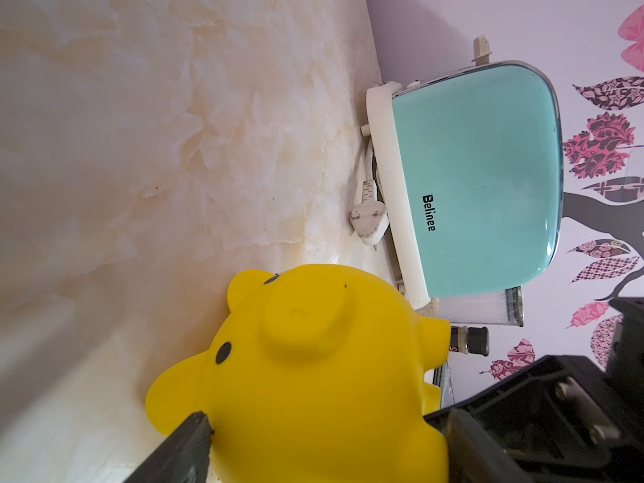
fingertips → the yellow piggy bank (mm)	15
